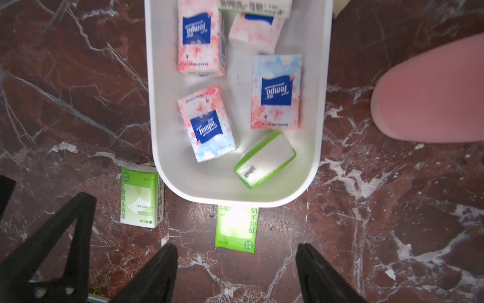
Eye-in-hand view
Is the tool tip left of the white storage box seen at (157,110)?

No.

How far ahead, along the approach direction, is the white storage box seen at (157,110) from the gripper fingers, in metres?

0.108 m.

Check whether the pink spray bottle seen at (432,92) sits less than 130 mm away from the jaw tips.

No.

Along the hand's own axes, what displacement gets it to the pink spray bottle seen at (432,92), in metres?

Right by 0.155 m, up by 0.068 m, forward by 0.080 m.

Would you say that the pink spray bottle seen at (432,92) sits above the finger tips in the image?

Yes.

